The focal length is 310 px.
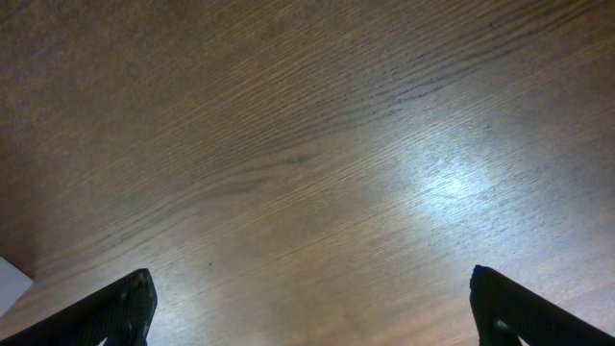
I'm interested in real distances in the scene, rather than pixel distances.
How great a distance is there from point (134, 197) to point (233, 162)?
0.281ft

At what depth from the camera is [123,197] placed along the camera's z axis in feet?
0.800

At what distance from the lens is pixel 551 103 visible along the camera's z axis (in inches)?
9.15

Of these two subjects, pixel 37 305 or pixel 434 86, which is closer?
pixel 434 86

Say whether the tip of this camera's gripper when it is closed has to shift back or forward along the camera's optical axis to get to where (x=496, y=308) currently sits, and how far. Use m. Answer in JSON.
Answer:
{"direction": "back", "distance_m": 0.019}

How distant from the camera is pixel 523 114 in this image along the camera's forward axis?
9.26 inches

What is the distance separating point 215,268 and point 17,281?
166 mm

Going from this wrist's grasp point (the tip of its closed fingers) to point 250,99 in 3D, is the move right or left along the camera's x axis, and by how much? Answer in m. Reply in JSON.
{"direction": "left", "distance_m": 0.038}

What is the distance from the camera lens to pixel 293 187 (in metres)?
0.250

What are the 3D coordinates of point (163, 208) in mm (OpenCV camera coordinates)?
(-113, 29, 250)

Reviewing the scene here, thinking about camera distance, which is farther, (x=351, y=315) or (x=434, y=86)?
(x=351, y=315)

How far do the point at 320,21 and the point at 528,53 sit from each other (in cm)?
14.8

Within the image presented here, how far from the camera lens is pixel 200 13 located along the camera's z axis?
0.192m

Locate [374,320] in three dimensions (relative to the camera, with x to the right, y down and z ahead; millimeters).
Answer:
(73, 155, 324)

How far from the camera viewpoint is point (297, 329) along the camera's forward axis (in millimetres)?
323

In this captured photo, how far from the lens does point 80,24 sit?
191 millimetres

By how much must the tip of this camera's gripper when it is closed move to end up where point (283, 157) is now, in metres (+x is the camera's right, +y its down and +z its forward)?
(-0.016, -0.046, 0.143)

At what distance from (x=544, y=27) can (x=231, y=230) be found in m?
0.274

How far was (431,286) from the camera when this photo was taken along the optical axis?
0.308 meters

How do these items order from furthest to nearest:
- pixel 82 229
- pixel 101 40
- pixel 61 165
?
pixel 82 229
pixel 61 165
pixel 101 40

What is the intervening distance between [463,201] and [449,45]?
130mm

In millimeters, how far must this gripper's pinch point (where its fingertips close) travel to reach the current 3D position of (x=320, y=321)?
255

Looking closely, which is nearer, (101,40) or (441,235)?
(101,40)

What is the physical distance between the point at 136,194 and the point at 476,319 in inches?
9.44

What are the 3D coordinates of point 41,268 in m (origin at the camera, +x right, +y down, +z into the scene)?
(-0.229, 0.084, 0.268)

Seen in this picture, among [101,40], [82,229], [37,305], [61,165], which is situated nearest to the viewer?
[101,40]

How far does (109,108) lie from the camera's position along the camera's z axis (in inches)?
8.40
